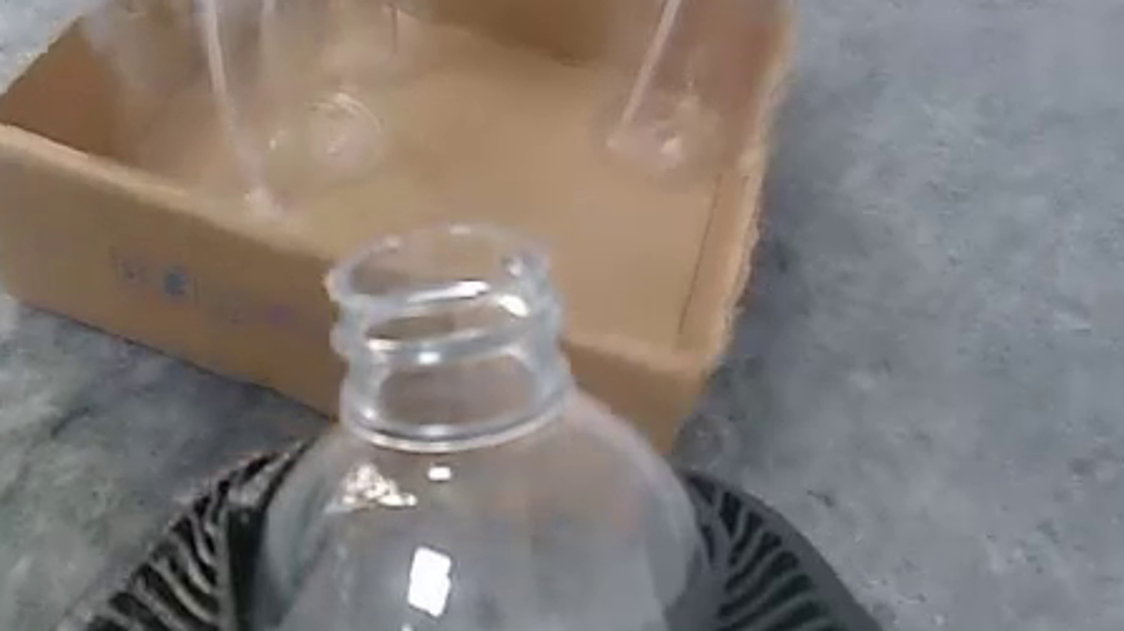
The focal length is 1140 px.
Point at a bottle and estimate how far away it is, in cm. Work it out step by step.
Pixel: (481, 574)
Edges: (265, 541), (697, 541)
Size in the image = 697 - 265 = 432 px
Actual size ~ 4.1 cm
Distance = focal length * actual size / size in the image = 1140 * 4.1 / 432 = 10.8 cm
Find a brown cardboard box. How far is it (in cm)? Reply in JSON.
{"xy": [106, 235], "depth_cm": 24.4}
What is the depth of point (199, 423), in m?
0.252
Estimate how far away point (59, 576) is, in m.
0.226
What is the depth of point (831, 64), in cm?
35.7
